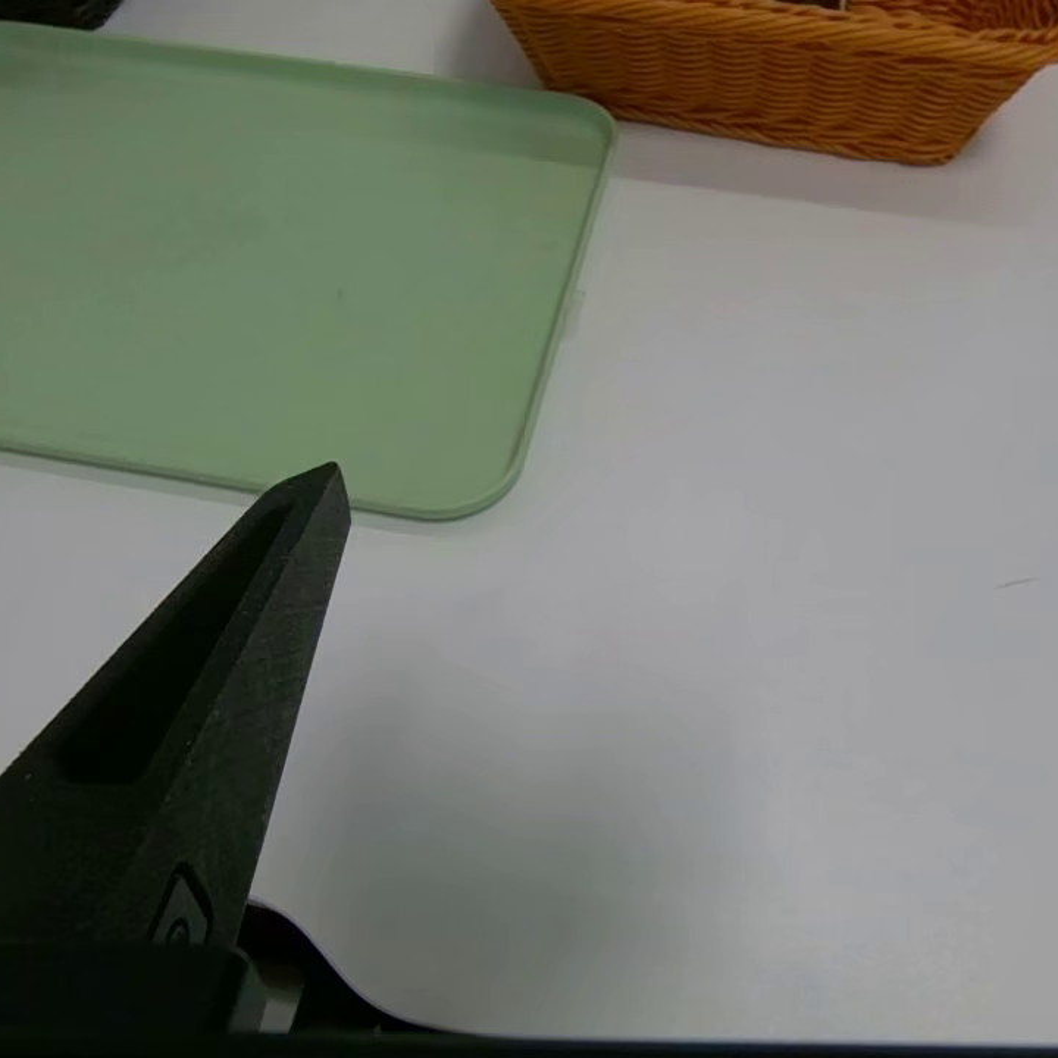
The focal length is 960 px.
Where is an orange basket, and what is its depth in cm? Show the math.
Pixel: (875, 78)
Edges: (544, 82), (1023, 82)
Span in the image = 1023 − 544 = 479 px
True span ≈ 23.5 cm
Distance = focal length × true span ÷ span in the image = 960 × 23.5 ÷ 479 = 47.1 cm
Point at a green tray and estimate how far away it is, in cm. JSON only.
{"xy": [188, 262], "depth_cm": 44.4}
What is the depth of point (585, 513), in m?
0.380
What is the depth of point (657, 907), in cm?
30.3
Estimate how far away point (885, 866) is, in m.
0.311
